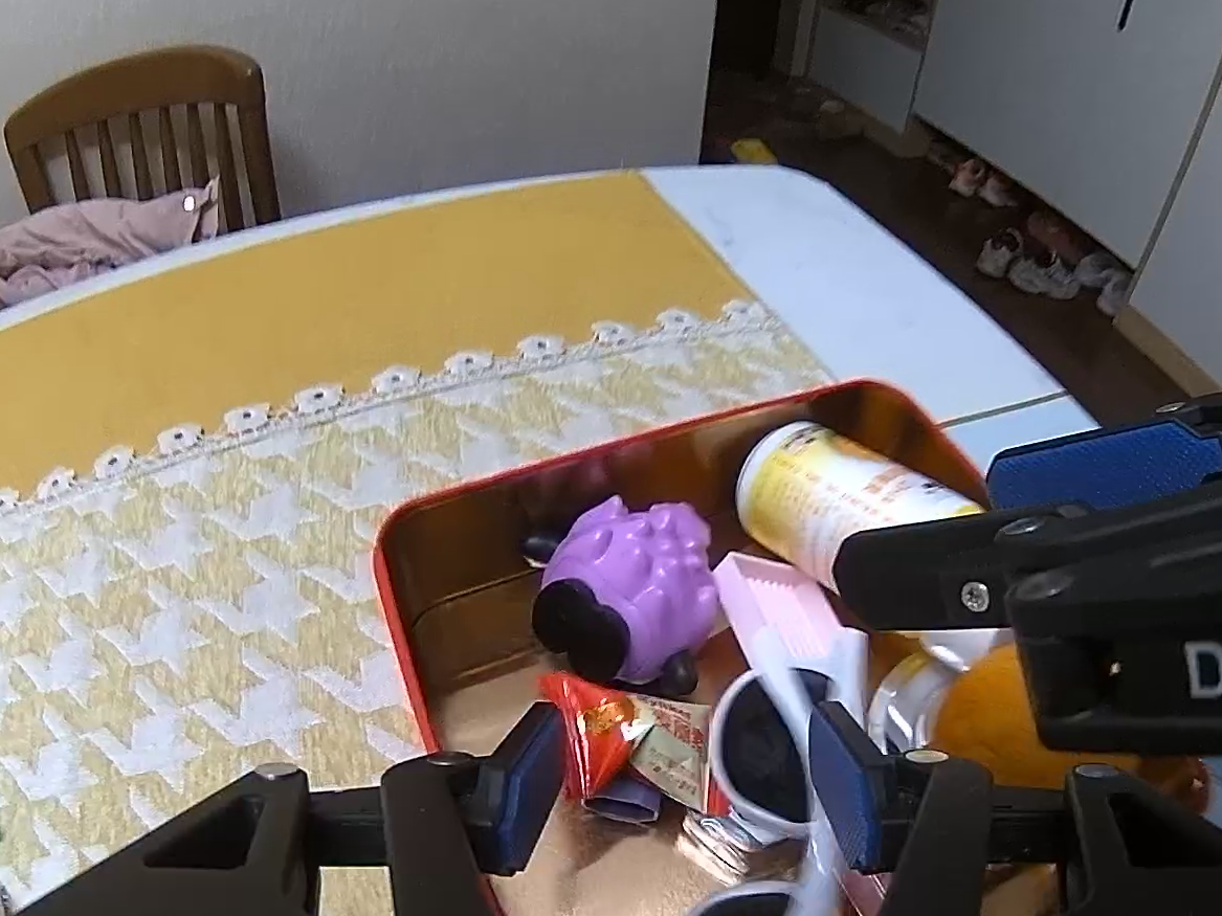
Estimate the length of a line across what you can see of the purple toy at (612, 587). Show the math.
Real size: about 5.0 cm
Edge pixels: (543, 576), (717, 605)
Apparent size = sqrt((717 - 543)^2 + (605 - 576)^2) = 176 px
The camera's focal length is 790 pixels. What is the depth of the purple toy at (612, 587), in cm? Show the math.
Depth = focal length * real size / apparent size = 790 * 5.0 / 176 = 22.4 cm
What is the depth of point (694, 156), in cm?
124.6
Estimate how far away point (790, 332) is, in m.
0.380
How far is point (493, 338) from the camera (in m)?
0.355
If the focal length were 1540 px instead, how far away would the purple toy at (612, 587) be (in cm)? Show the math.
Depth = focal length * real size / apparent size = 1540 * 5.0 / 176 = 43.8 cm
